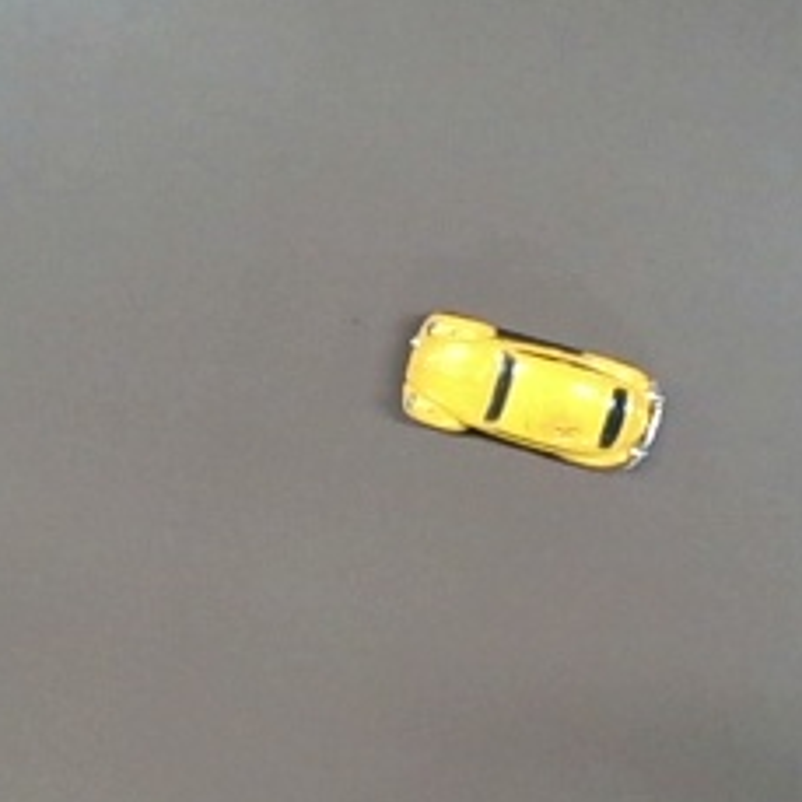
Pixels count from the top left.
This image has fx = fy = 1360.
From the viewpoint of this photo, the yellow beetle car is 56.6 cm away.
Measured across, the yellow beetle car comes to 4.3 cm.
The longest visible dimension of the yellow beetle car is 11.0 cm.
